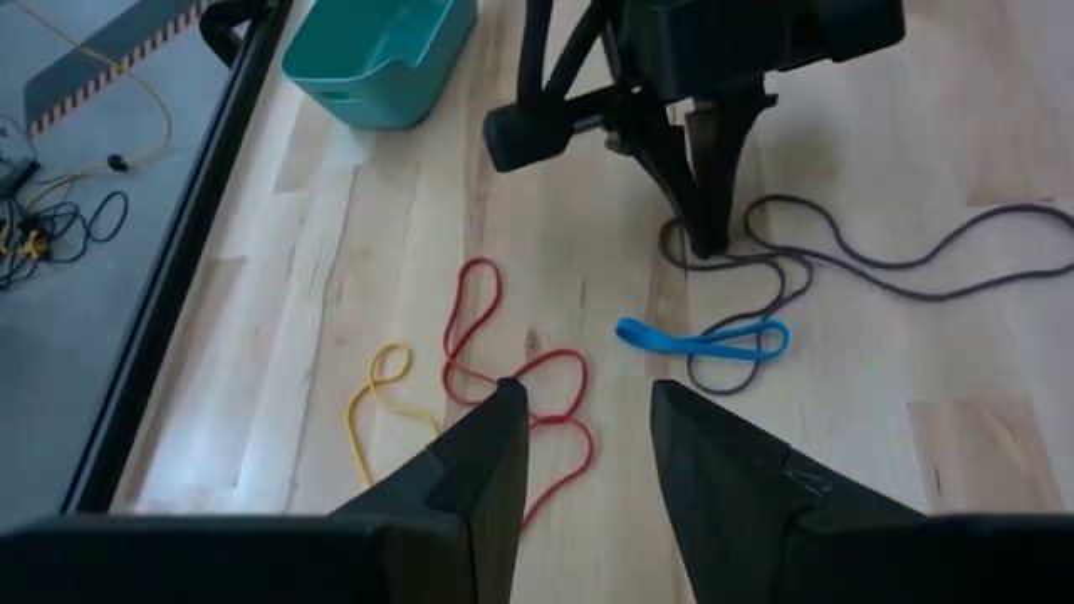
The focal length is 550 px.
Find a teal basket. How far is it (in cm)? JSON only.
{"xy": [375, 34], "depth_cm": 45.1}
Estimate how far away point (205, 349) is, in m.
0.372
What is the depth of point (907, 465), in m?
0.221
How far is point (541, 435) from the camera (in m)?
0.274
